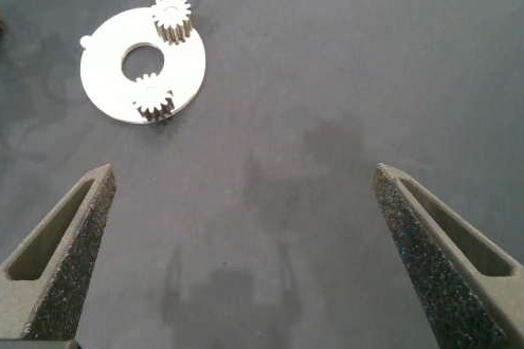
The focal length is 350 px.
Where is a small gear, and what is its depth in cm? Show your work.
Location: (176, 31)
Endpoints: (155, 23), (191, 19)
Apparent span = √((191 − 155)² + (23 − 19)²) = 36 px
Actual span ≈ 3.7 cm
Distance = focal length × actual span / apparent span = 350 × 3.7 / 36 = 36.0 cm
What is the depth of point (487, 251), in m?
0.084
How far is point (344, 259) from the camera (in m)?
0.324
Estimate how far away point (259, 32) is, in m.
0.379
